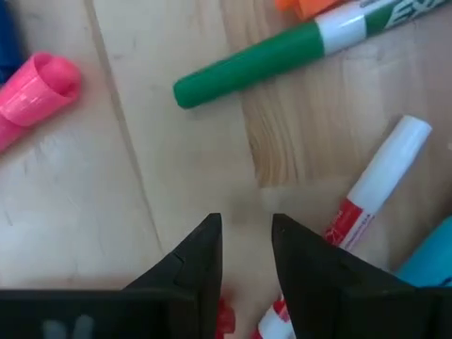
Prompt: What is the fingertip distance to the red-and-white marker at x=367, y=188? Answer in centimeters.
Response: 4.2

